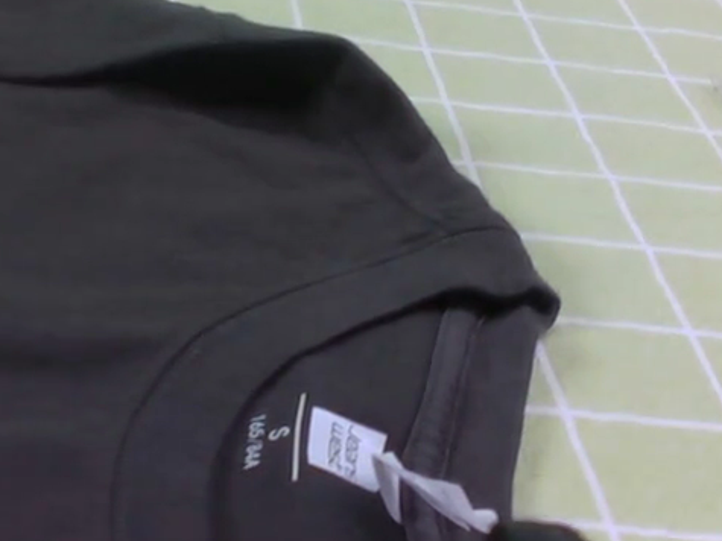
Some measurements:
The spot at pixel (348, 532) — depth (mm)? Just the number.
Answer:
322
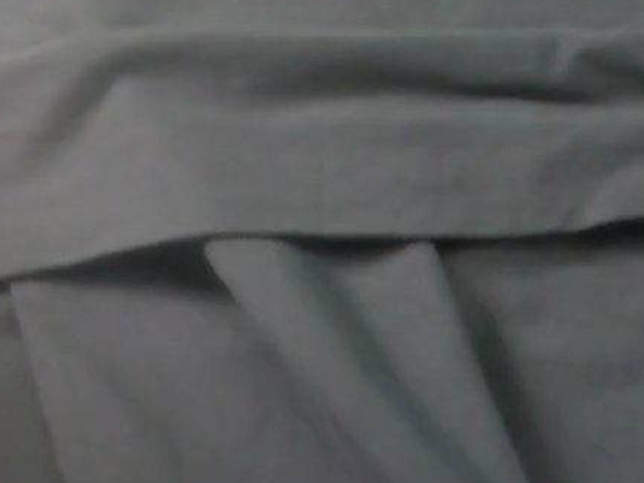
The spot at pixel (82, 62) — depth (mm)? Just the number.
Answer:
472
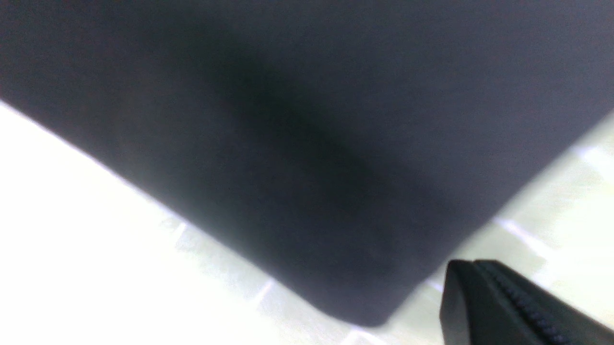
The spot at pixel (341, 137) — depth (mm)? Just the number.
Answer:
178
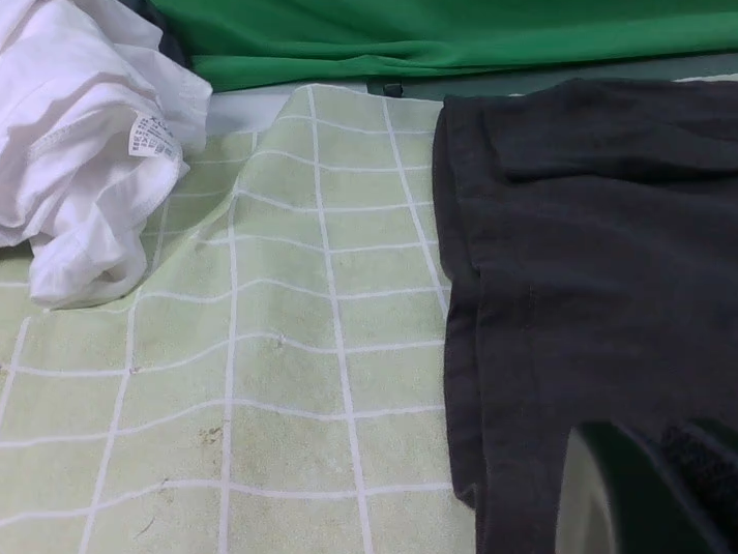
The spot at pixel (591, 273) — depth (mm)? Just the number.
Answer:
422
